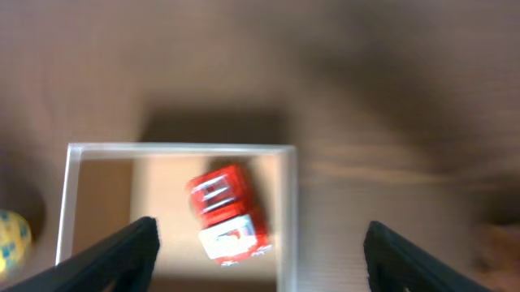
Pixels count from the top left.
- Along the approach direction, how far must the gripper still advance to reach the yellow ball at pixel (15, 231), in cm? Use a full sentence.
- Measured along the approach axis, the fingertips are short of the yellow ball at pixel (15, 231) by 14.2 centimetres.
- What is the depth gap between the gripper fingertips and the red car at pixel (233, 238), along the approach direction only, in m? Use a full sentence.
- The remaining forward travel before the fingers are even with the red car at pixel (233, 238) is 0.103 metres.
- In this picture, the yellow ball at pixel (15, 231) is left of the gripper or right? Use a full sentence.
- Measured against the claw, the yellow ball at pixel (15, 231) lies left.
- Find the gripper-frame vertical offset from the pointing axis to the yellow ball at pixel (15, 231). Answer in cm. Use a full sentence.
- The up/down offset of the yellow ball at pixel (15, 231) from the tool axis, in the gripper's frame, is 12.9 centimetres down.
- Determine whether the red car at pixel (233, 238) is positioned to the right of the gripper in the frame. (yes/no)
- no
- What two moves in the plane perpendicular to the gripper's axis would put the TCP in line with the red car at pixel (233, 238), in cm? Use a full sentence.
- To line the gripper up with the red car at pixel (233, 238) in its own frame, it should move 2.2 centimetres left and 9.8 centimetres down.
